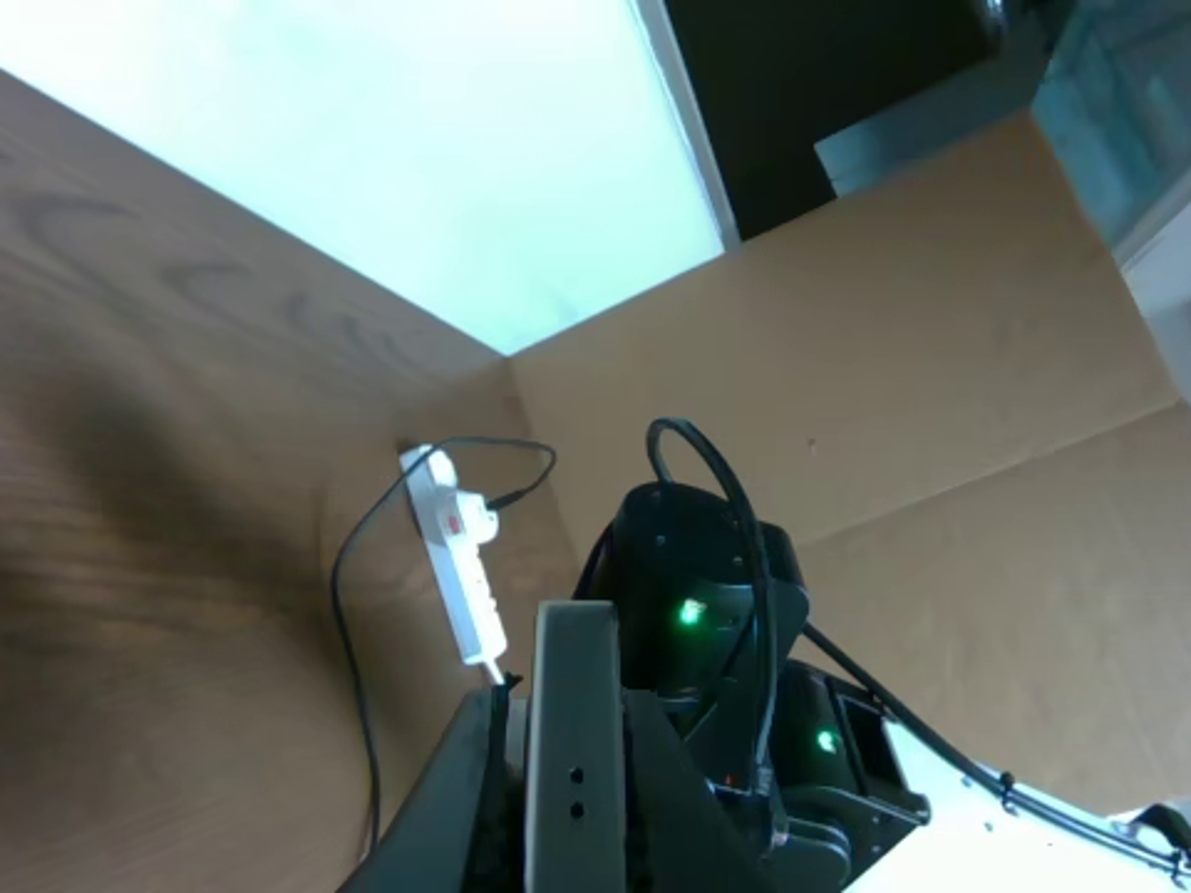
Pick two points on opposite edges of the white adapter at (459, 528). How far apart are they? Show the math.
Actual size ~ 20.1 cm
Endpoints: (435, 452), (500, 653)
Apparent size = sqrt((500 - 435)**2 + (653 - 452)**2) = 211 px
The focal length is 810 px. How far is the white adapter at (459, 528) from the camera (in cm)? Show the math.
Distance = focal length * actual size / apparent size = 810 * 20.1 / 211 = 77.2 cm
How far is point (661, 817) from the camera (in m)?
0.06
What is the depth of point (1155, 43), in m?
2.83
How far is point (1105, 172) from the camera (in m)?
3.17
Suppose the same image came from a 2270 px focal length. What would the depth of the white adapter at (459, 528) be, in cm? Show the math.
Distance = focal length * actual size / apparent size = 2270 * 20.1 / 211 = 216.2 cm
